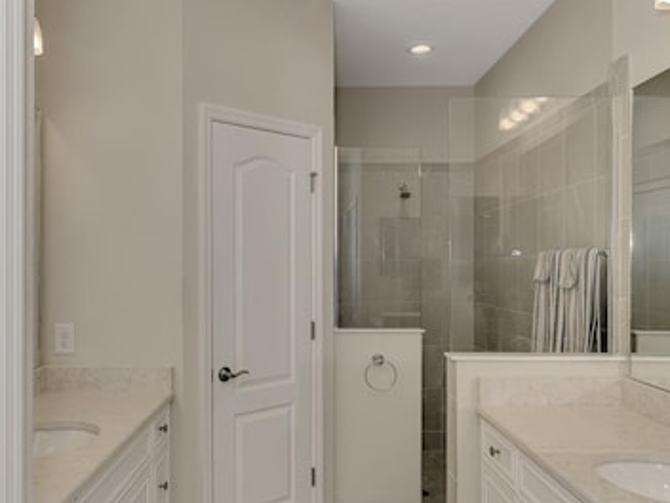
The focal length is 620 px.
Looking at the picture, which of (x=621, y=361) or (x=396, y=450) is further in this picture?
(x=396, y=450)

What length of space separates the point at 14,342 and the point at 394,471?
2.86 metres

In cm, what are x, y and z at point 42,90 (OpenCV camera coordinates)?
(-125, -69, 255)

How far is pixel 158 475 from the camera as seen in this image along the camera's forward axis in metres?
2.41

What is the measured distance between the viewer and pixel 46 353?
2569 millimetres

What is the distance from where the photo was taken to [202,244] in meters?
2.71

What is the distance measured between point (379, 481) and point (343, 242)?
135cm

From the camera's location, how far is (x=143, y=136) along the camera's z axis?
2.61 m

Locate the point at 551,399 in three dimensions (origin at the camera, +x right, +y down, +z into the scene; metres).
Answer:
(0.82, 0.57, 2.45)

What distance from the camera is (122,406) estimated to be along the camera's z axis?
2301mm

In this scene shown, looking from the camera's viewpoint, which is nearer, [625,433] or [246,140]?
[625,433]

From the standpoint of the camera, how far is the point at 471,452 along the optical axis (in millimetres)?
2452

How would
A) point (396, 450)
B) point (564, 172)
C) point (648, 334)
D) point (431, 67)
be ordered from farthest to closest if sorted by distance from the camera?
1. point (431, 67)
2. point (396, 450)
3. point (564, 172)
4. point (648, 334)

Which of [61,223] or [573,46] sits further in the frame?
[573,46]

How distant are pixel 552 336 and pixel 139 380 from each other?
177 cm

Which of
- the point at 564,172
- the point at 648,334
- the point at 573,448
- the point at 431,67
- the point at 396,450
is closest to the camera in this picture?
the point at 573,448

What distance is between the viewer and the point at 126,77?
8.57 ft

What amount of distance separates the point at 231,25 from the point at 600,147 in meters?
1.70

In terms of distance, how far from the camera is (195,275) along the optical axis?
2.68 meters

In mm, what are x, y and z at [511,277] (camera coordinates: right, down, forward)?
(788, 117, 2876)

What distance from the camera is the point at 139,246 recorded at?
260 centimetres

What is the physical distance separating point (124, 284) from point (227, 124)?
0.86m

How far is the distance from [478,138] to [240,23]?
1.23m
